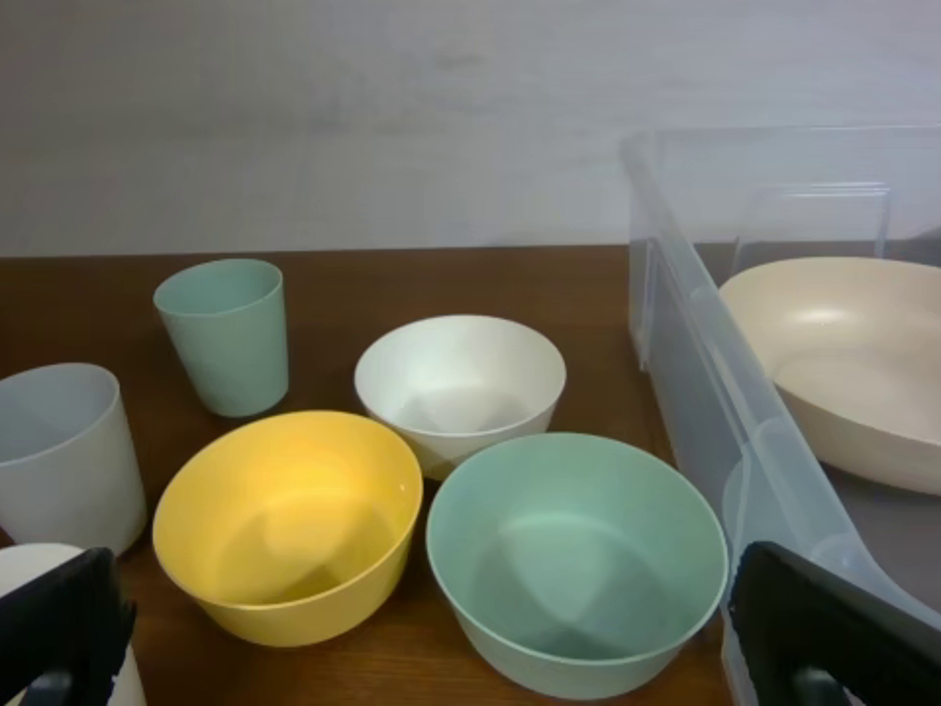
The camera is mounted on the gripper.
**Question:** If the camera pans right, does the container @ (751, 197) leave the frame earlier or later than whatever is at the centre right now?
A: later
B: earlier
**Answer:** A: later

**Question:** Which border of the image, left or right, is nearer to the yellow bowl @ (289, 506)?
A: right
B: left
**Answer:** B: left

